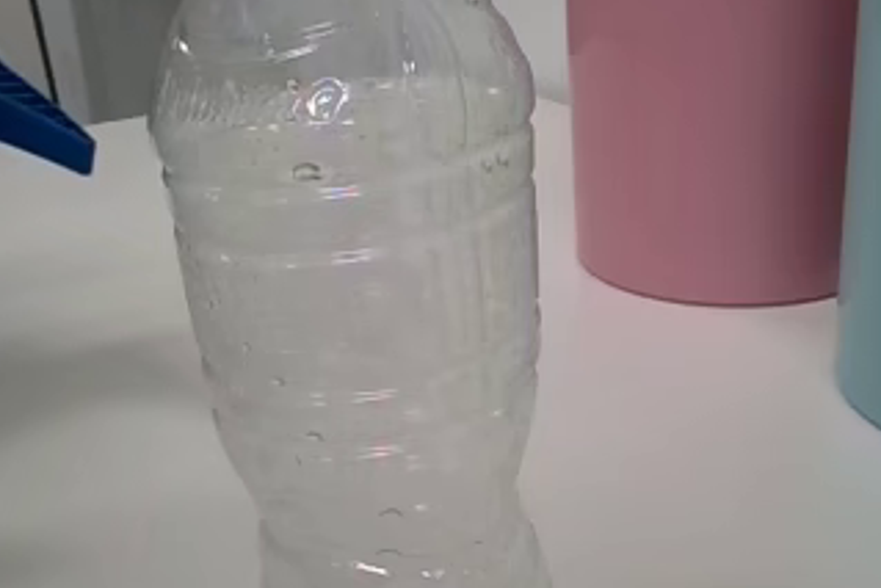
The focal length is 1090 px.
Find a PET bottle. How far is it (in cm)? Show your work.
Location: (368, 332)
Edge pixels: (189, 308), (537, 290)
Size in pixels = √((537 − 189)² + (308 − 290)²) = 348 px
True size ≈ 5.9 cm
Depth = focal length × true size / size in pixels = 1090 × 5.9 / 348 = 18.5 cm
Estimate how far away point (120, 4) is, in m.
2.24
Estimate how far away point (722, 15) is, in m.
0.42
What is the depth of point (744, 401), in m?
0.40
